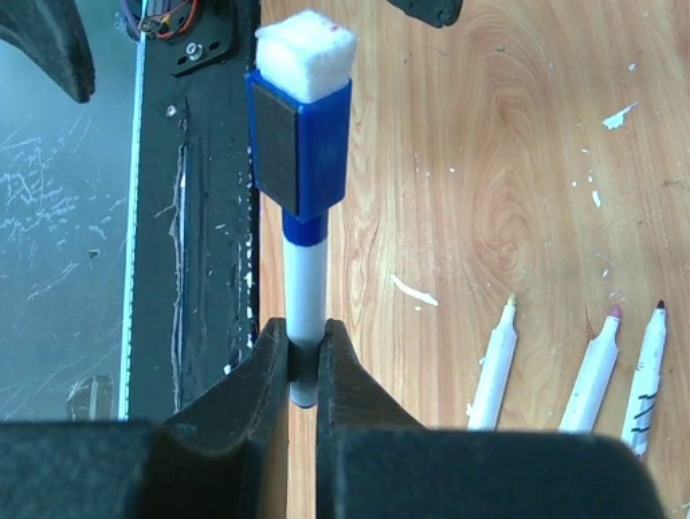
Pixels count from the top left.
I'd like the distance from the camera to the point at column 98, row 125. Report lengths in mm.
480 millimeters
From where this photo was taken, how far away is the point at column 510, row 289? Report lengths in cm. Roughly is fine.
28 centimeters
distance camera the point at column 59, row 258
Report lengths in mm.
470 millimeters
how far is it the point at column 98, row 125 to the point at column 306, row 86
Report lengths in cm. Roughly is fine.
48 centimeters
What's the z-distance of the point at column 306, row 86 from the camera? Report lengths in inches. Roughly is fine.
3 inches
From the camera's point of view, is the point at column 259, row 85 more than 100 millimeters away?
nope
